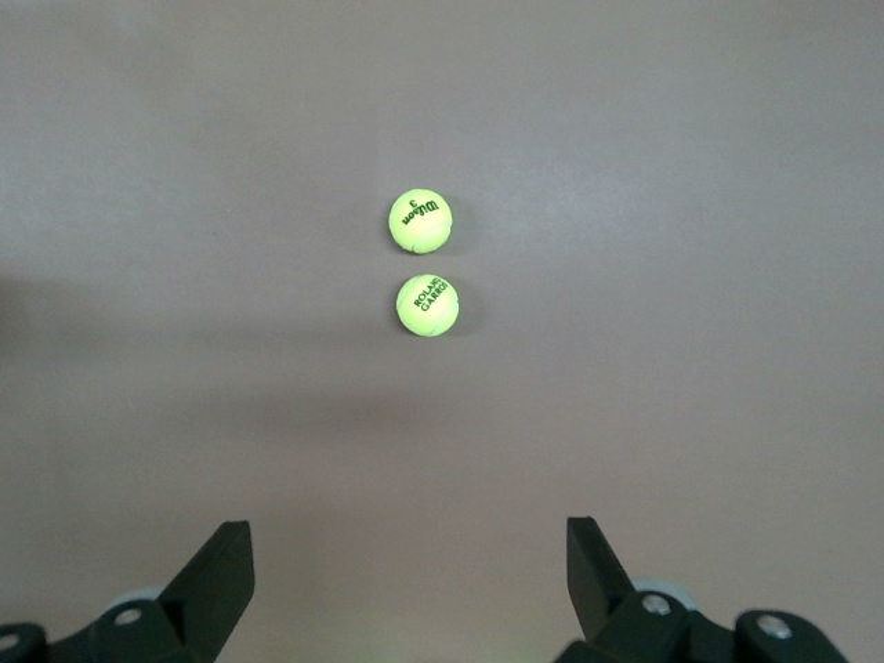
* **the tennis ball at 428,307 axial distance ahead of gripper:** 41 centimeters
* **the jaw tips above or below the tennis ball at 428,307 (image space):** Below
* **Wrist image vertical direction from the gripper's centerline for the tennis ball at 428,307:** Up
